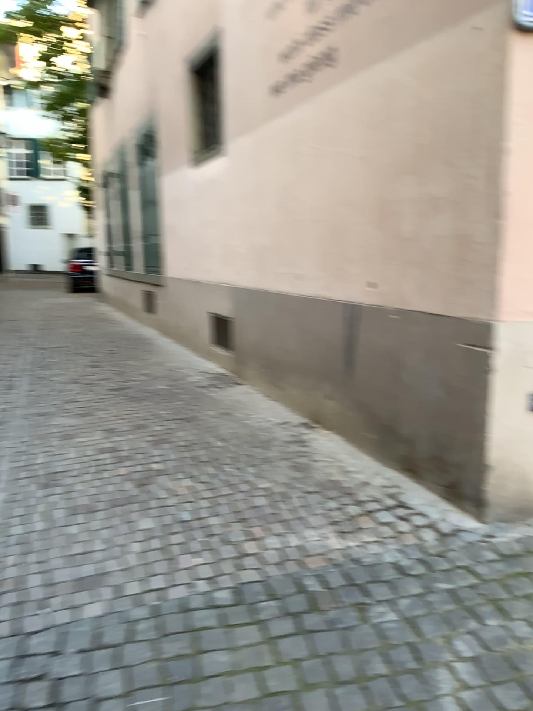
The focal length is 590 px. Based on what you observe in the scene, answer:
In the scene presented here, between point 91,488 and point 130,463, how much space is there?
1.23 ft

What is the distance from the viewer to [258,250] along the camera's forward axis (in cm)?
457

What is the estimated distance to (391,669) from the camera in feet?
5.90

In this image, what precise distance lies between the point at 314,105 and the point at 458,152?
1434 mm

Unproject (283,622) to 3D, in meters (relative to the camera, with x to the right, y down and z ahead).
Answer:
(0.06, 0.95, 2.03)

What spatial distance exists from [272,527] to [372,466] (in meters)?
0.88

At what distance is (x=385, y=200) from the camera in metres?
3.22

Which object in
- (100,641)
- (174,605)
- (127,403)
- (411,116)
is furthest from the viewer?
(127,403)

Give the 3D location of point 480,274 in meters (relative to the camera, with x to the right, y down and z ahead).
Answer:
(0.95, -0.32, 2.61)

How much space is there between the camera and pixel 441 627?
1.97m

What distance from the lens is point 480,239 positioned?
2576 millimetres

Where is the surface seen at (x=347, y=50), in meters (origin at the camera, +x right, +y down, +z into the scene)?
(0.45, -1.63, 3.23)

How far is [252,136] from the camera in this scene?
455 cm

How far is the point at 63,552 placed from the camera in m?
2.54

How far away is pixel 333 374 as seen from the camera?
12.9ft

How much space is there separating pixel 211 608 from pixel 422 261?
6.15ft

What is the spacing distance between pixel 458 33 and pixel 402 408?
181 centimetres

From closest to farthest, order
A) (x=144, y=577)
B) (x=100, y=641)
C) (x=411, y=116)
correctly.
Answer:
(x=100, y=641) < (x=144, y=577) < (x=411, y=116)

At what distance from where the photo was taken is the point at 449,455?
9.67 ft

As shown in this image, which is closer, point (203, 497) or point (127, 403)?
point (203, 497)

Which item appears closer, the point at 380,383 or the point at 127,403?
the point at 380,383

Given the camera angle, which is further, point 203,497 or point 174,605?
point 203,497

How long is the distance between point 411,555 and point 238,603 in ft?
2.46
